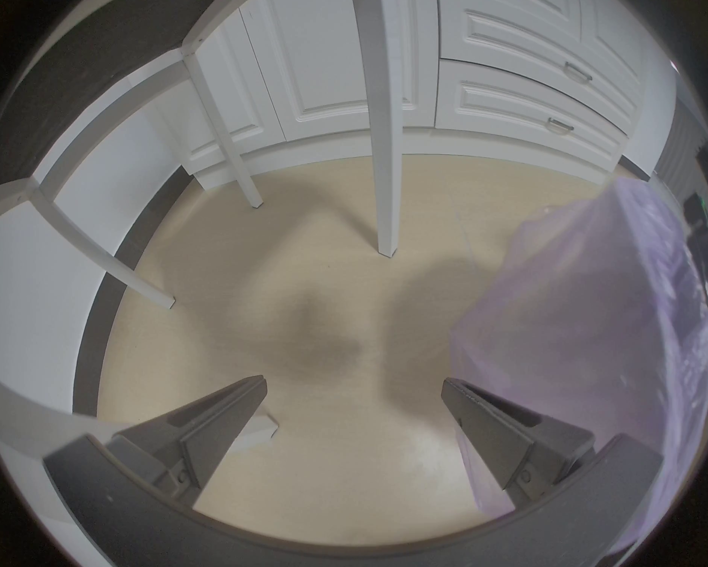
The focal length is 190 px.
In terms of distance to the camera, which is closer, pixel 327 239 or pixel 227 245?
pixel 327 239

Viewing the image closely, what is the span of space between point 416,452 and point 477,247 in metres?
0.339

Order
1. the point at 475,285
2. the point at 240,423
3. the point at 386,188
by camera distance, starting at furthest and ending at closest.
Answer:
the point at 475,285, the point at 386,188, the point at 240,423

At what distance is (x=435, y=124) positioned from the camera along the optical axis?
15.65 inches

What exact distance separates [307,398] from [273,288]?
190 mm

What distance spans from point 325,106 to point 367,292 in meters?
0.465

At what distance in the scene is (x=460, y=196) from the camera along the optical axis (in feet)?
1.259

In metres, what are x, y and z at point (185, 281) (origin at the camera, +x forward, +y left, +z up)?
(0.376, 0.405, 0.006)

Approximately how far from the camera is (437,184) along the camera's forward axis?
16.19 inches

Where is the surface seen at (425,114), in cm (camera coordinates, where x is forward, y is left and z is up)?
(37.7, -18.0, 42.5)

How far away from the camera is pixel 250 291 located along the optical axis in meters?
0.332

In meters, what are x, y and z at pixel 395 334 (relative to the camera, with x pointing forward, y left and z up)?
(0.265, -0.058, -0.071)

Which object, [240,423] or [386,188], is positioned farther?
[386,188]

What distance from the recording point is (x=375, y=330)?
27.1 cm

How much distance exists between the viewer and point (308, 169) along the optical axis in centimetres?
51.6

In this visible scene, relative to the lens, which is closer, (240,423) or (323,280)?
(240,423)

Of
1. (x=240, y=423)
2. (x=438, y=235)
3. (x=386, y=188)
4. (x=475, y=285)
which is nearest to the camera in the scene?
(x=240, y=423)

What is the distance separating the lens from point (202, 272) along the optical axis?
14.91 inches

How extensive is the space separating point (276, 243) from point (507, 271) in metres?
0.439

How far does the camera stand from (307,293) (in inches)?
12.38

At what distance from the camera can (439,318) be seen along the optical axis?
0.873 ft

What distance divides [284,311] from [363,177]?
375mm

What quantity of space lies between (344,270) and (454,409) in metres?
0.271
